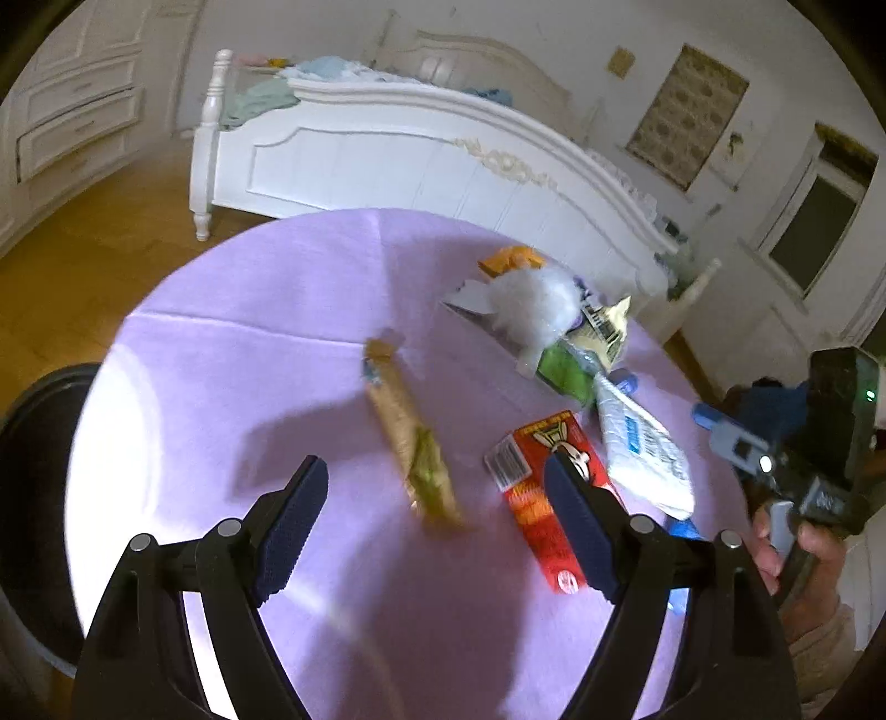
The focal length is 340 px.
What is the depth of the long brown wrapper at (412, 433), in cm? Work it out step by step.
True size ≈ 2.0 cm
Edges: (389, 443), (428, 427)
Size in the image = sqrt((428 - 389)^2 + (443 - 427)^2) = 42 px
Distance = focal length * true size / size in the image = 340 * 2.0 / 42 = 16.2 cm
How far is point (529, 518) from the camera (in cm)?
14.2
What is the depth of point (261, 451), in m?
0.122
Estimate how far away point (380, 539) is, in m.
0.122
